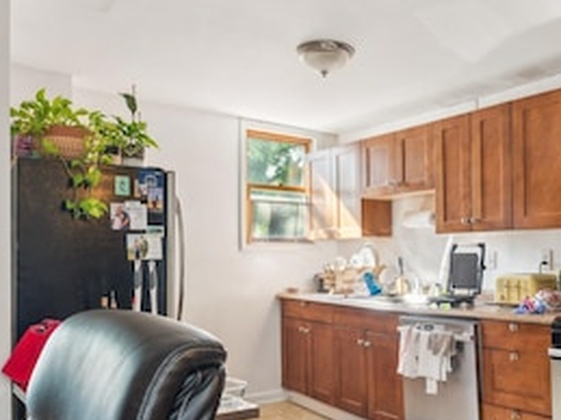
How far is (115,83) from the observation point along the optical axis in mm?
4224

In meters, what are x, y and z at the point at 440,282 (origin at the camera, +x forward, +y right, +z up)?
(4.53, 1.27, -0.58)

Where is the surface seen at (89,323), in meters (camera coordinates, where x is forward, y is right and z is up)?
(1.28, -0.41, -0.25)

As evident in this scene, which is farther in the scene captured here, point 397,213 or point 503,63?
point 397,213

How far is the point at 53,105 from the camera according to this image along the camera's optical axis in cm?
292

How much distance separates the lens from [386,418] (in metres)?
3.92

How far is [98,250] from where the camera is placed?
2.84 metres

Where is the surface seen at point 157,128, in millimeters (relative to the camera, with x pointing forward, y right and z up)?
(4679, -927, 596)

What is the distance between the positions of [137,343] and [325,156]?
14.1 feet

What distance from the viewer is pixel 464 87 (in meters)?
4.19

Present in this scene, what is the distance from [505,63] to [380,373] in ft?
7.15

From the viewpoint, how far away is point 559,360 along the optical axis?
2.85m

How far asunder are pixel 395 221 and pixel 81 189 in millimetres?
2921

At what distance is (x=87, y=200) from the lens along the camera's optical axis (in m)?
2.82

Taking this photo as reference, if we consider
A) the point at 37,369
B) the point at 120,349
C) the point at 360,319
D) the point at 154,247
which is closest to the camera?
the point at 120,349

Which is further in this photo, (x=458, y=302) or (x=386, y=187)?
(x=386, y=187)

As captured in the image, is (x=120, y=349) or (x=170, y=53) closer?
(x=120, y=349)

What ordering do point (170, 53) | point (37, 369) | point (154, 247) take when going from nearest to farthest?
1. point (37, 369)
2. point (154, 247)
3. point (170, 53)

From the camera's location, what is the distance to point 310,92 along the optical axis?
14.3ft

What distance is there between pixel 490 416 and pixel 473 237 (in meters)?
1.51

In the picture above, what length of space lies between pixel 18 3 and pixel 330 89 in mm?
2054

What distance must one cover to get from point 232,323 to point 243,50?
231 cm

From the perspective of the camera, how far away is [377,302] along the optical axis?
4.27 meters
